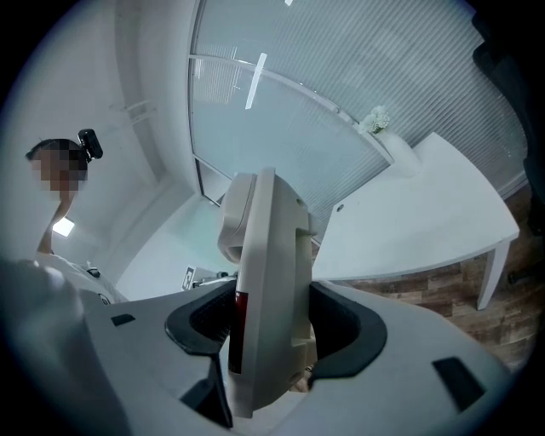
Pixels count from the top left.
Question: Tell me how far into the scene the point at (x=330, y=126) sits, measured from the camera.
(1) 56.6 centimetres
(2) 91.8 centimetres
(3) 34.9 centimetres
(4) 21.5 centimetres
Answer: (1)

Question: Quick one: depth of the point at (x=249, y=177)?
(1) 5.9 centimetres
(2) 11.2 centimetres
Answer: (2)

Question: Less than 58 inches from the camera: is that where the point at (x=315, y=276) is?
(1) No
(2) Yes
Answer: (2)

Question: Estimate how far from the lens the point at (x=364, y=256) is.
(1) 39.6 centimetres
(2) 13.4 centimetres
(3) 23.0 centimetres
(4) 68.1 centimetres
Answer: (1)

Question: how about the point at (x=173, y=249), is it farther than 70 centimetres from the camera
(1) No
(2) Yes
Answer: (2)

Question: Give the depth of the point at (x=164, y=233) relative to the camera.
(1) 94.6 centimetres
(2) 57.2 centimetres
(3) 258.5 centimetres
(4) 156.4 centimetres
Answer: (4)

